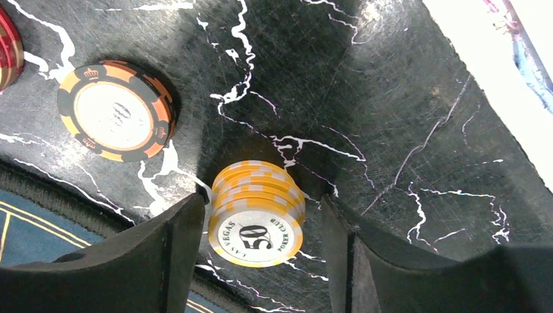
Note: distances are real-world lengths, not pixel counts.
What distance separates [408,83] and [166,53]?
0.286 ft

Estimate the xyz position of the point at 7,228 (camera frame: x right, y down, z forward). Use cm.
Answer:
(-13.3, 3.6, 15.5)

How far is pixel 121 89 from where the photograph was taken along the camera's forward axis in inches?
4.29

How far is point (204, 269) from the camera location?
18.1cm

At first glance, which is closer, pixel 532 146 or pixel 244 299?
pixel 532 146

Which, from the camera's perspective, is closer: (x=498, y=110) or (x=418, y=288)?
(x=418, y=288)

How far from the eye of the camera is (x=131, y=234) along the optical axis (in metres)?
0.092

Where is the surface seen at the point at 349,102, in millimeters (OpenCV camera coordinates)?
(28, -21, 121)

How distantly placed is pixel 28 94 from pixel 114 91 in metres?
0.040

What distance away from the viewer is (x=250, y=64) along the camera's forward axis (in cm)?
11.3

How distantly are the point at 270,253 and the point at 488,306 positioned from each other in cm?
10.5

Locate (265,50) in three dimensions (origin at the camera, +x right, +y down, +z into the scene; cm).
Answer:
(-0.4, -3.6, 11.1)

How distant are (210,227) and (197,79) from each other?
0.192 feet

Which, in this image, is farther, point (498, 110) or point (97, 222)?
point (97, 222)

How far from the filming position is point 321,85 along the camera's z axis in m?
0.117

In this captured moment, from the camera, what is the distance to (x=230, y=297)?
0.620 ft

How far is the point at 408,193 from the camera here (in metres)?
0.147

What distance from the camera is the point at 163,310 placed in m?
0.091

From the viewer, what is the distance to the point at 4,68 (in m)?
0.107

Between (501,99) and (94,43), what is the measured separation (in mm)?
150

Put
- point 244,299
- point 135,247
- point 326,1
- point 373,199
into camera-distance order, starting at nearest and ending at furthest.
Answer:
point 135,247, point 326,1, point 373,199, point 244,299

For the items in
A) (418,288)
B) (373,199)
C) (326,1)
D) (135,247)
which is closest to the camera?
(418,288)

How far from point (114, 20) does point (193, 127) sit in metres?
0.045
